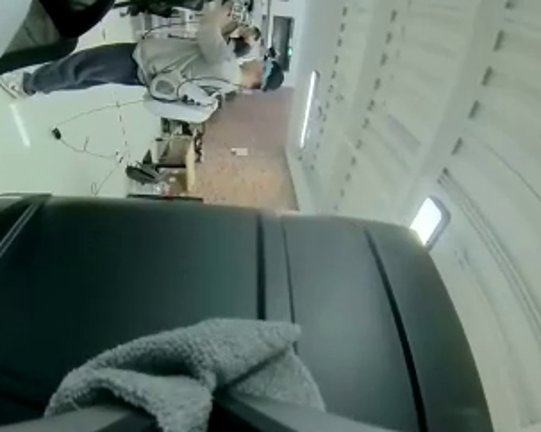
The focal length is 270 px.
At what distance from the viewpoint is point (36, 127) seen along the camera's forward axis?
1440 millimetres

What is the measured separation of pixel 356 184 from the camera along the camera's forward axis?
3356 mm

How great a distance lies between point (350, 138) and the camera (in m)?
3.508

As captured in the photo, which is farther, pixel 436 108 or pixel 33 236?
pixel 436 108

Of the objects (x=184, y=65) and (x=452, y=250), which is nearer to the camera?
(x=184, y=65)

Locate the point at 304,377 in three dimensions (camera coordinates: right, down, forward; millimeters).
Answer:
(17, 68, 105)

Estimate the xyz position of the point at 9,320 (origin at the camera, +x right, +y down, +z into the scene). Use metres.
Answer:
(-0.240, 0.094, 0.165)

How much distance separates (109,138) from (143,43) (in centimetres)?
163.2

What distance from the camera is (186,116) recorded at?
1.570 m

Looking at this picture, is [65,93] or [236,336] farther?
[65,93]

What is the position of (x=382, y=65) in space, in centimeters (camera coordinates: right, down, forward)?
(126.6, -163.3, 282.9)

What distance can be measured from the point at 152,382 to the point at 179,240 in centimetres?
22.0

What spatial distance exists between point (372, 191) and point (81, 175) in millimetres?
2932

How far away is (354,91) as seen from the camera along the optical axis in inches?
125.46

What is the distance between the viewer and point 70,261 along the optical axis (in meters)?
0.234

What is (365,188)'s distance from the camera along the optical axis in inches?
123.07

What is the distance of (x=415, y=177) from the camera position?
2.041 metres

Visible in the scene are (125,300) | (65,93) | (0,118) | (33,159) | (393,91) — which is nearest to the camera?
(125,300)

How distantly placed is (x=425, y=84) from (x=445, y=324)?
97.09 inches

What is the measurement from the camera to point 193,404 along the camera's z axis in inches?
3.10

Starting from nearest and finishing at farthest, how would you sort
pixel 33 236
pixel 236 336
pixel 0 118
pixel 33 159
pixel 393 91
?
pixel 236 336 < pixel 33 236 < pixel 0 118 < pixel 33 159 < pixel 393 91

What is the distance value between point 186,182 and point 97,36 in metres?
2.338

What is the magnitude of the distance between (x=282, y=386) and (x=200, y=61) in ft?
5.494
